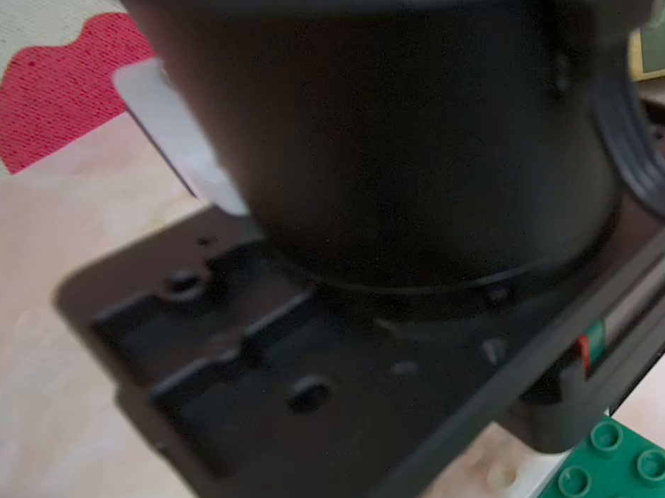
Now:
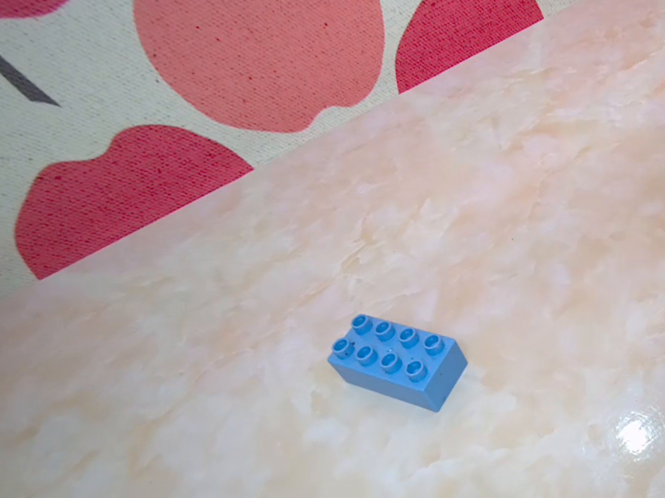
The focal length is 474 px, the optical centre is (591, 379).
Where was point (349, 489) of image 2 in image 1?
out of view
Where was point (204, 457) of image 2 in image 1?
out of view
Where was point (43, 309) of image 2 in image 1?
out of view
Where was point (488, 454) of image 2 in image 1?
out of view
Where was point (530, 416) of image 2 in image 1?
out of view
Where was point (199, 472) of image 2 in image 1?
out of view
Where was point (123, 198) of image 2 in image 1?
out of view
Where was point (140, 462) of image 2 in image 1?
out of view
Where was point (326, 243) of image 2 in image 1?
out of view
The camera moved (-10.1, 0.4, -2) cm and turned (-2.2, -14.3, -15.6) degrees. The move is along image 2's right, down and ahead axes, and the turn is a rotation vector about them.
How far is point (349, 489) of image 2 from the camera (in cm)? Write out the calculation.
Match in image 1: out of view, so can't triangulate
Estimated depth ≈ 22.6 cm
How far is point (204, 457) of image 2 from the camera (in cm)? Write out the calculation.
Match in image 1: out of view, so can't triangulate
Estimated depth ≈ 25.0 cm
